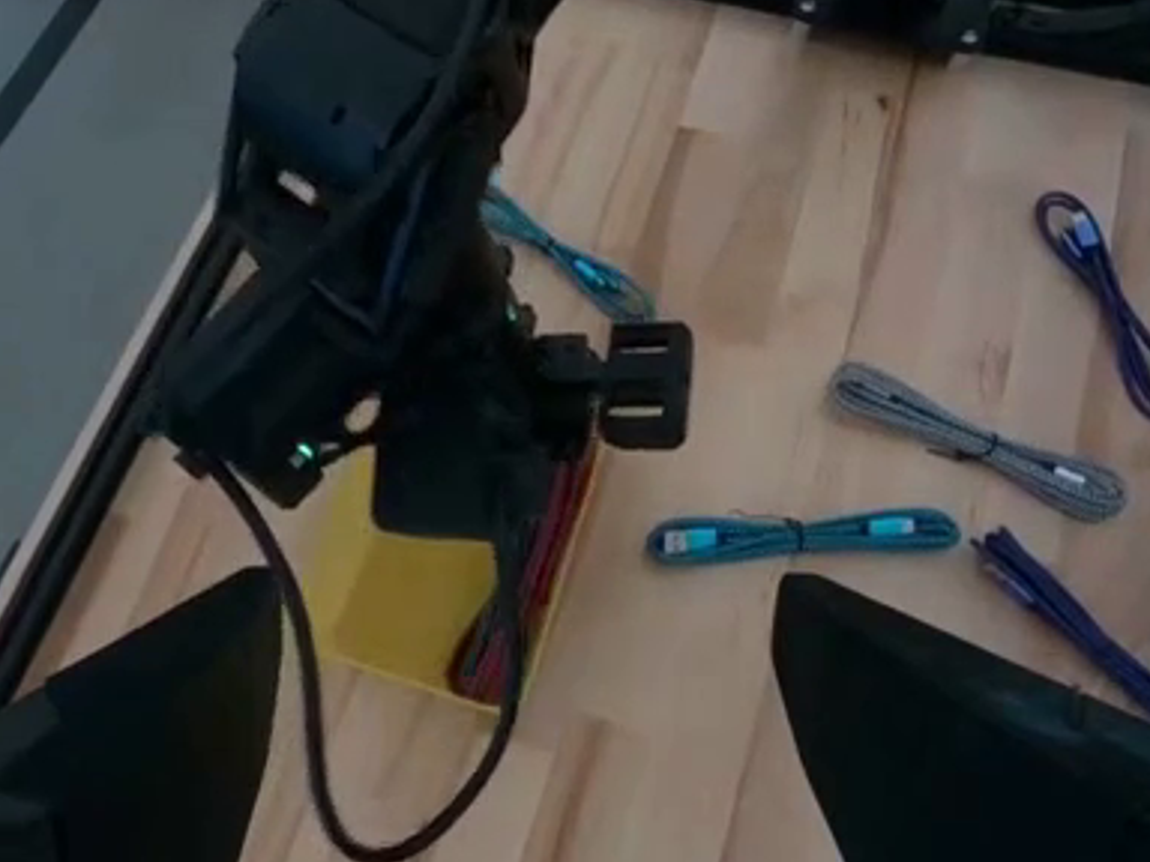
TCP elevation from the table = 16.6 inches
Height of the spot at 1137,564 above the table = 0.0 inches
